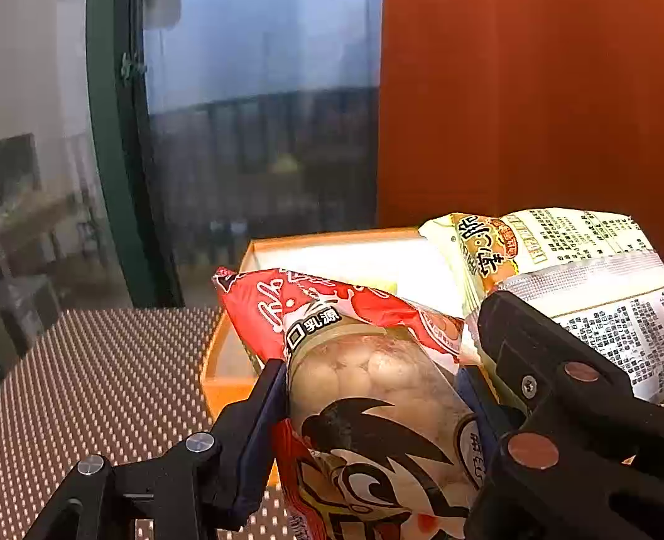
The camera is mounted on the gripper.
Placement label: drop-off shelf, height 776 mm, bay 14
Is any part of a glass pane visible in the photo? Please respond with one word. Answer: Yes
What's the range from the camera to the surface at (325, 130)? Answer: about 56.2 centimeters
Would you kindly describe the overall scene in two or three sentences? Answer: A black gripper holds a red snack bag with a clear front showing round, pale pieces inside. Behind it, an orange-edged box and a pale yellow packet rest on a brown surface patterned with light dots. Glass with a dark green frame and a rust-orange curtain fill the background.
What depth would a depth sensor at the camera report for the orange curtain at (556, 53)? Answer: about 33.6 centimeters
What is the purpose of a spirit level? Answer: A spirit level is used to check whether a surface is perfectly horizontal or vertical.
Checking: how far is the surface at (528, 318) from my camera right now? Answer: about 8.5 centimeters
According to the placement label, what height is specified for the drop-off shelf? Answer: The specified height for the drop-off shelf is 776 mm.
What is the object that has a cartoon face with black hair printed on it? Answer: It is a bag of snacks.
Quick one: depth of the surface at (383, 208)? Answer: about 44.4 centimeters
